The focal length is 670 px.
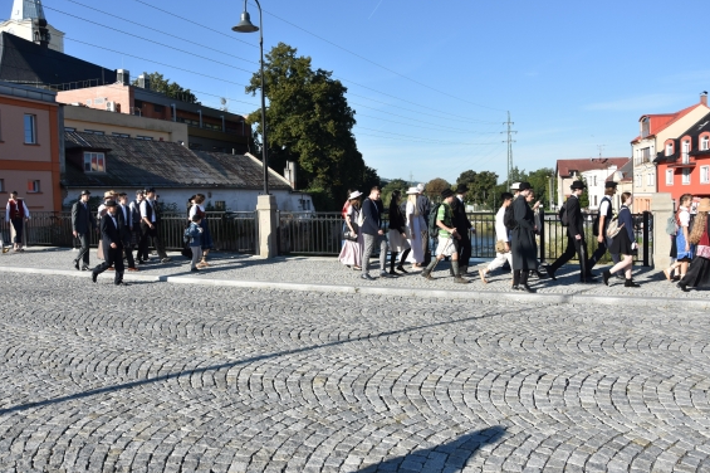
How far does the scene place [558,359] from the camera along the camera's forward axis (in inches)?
263

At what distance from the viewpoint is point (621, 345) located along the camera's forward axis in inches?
287

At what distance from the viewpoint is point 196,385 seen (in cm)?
594

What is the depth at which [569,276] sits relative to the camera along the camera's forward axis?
42.3 ft

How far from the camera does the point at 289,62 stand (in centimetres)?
5653

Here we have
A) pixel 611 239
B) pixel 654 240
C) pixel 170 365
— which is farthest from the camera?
pixel 654 240

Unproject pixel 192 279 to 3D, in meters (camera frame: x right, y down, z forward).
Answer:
(-3.28, 0.88, 13.58)

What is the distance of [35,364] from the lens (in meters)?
6.76

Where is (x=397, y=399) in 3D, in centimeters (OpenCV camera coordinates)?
(35, 132, 543)

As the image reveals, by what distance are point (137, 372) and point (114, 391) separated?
638 mm

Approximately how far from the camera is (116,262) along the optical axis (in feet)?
41.5

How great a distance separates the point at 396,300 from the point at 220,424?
6396 millimetres

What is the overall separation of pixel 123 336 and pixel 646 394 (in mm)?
5810

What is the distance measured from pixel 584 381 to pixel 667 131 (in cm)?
6543

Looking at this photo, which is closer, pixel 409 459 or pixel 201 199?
pixel 409 459

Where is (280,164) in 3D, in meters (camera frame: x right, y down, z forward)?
(-6.80, -6.63, 61.55)

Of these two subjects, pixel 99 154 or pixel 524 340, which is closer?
pixel 524 340

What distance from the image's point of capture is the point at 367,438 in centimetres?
457

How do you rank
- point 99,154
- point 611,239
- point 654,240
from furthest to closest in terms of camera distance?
point 99,154 > point 654,240 > point 611,239

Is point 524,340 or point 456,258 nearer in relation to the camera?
point 524,340

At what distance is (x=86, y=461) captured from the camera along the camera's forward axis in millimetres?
4273

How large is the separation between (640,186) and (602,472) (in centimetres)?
7223

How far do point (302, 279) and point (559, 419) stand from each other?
28.4 ft
